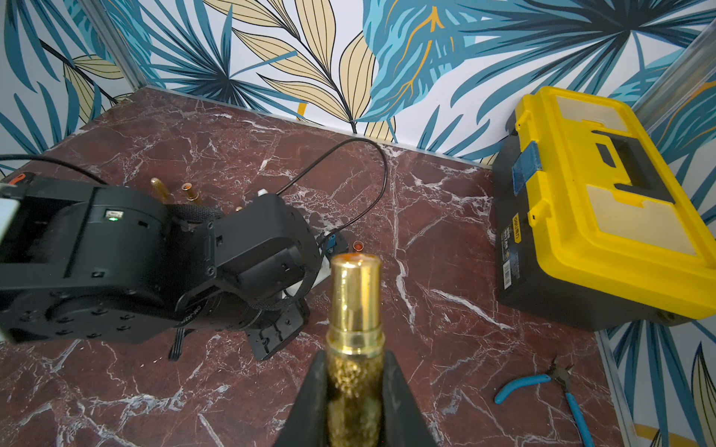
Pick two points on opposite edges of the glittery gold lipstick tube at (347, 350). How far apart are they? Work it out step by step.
Actual size ≈ 1.7 cm
Edges: (327, 350), (383, 350)
Apparent size = 383 - 327 = 56 px
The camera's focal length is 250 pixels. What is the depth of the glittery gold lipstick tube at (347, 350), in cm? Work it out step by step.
Distance from the camera = focal length * actual size / apparent size = 250 * 1.7 / 56 = 7.6 cm
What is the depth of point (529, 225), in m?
0.363
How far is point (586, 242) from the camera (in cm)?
26.5
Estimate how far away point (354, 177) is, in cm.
55.4
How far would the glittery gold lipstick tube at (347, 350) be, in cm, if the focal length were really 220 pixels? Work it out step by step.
Distance from the camera = focal length * actual size / apparent size = 220 * 1.7 / 56 = 6.7 cm
